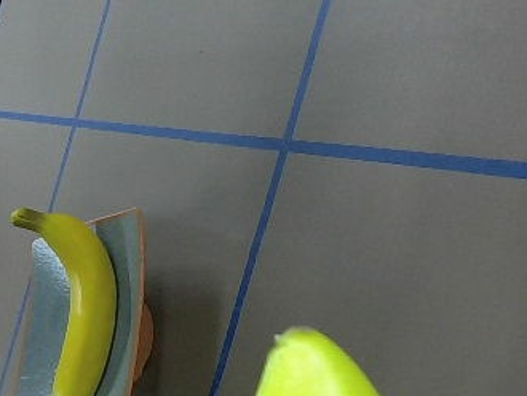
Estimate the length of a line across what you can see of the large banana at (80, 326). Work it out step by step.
True span ≈ 16.4 cm
Opposite edges: (55, 212), (95, 393)
Apparent span = √((95 - 55)² + (393 - 212)²) = 185 px
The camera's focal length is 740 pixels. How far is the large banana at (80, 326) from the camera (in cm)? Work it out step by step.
Depth = focal length × true span / apparent span = 740 × 16.4 / 185 = 65.6 cm
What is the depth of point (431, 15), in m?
0.51
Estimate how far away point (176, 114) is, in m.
0.74
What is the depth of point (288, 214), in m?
0.58
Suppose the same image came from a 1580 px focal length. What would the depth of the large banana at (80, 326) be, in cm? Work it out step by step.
Depth = focal length × true span / apparent span = 1580 × 16.4 / 185 = 140.1 cm
